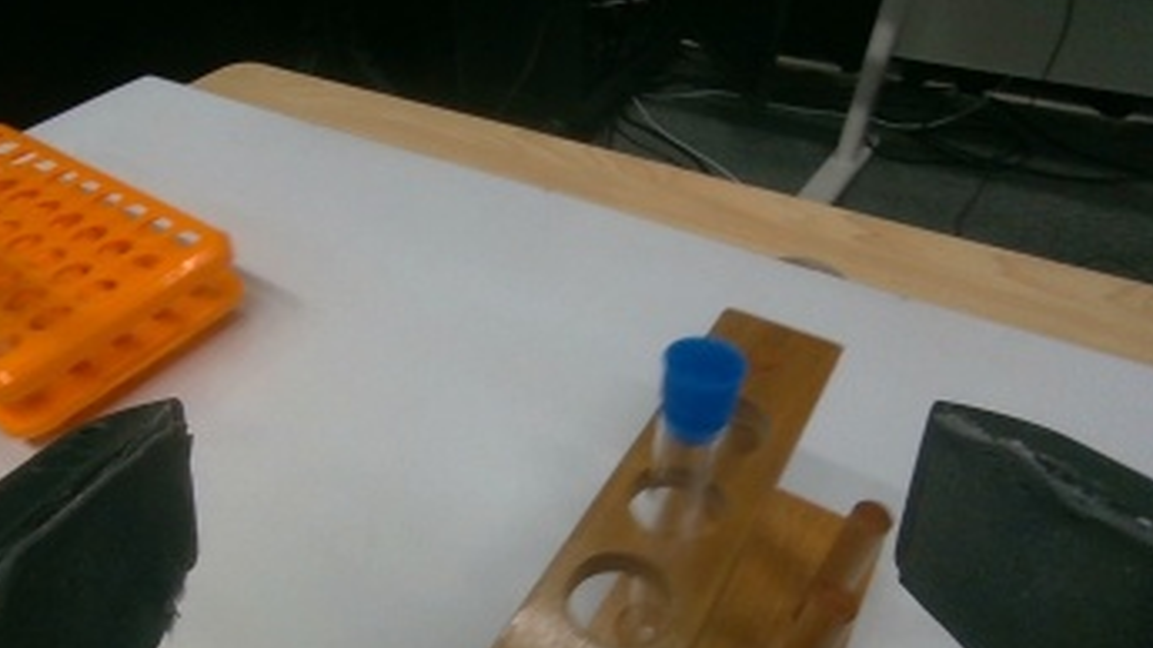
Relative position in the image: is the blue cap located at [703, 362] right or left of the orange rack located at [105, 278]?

Right.

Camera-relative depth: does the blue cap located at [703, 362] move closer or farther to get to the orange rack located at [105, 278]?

Farther.

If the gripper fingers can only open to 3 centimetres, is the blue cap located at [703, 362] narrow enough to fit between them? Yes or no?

Yes.

